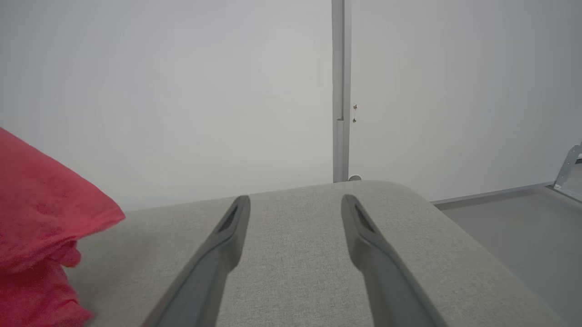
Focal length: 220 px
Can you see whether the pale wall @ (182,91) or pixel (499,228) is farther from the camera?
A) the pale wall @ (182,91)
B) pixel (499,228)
B
